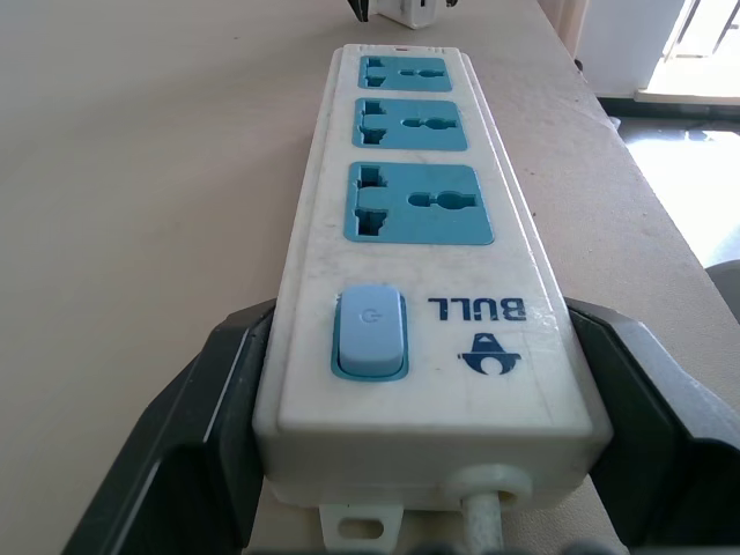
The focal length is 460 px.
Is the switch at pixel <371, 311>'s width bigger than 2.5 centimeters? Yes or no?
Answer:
no
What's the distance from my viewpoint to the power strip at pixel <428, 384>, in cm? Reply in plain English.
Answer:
The power strip at pixel <428, 384> sits about 7.3 centimeters away.
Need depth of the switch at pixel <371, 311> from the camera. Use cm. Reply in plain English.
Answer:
The switch at pixel <371, 311> sits about 8.0 centimeters away.
